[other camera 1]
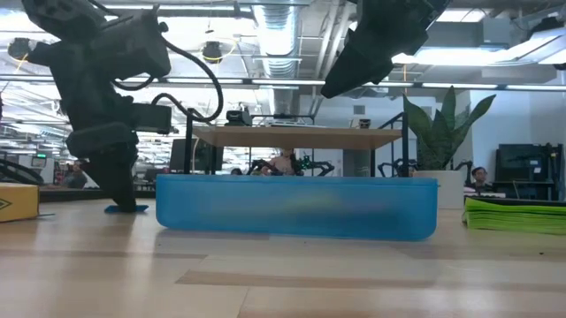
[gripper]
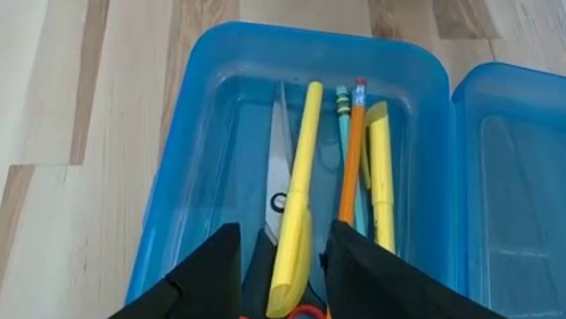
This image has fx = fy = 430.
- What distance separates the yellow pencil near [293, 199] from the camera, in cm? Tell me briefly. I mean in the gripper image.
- About 22.3 cm.
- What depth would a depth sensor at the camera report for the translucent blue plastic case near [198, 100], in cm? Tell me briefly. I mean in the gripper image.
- 24.7 cm, roughly.
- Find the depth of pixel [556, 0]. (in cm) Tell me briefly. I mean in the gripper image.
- Depth: 31.5 cm.
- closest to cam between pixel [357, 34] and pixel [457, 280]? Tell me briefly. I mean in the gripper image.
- Looks like pixel [457, 280].
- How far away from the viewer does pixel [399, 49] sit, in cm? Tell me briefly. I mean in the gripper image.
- I'd say 24.3 cm.
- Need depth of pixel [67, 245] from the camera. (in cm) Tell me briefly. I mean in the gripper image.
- Around 22.3 cm.
